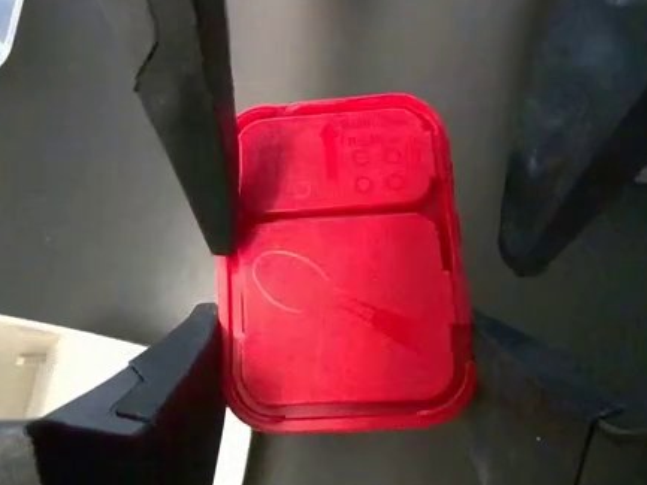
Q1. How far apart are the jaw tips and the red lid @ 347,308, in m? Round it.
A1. ~0.02 m

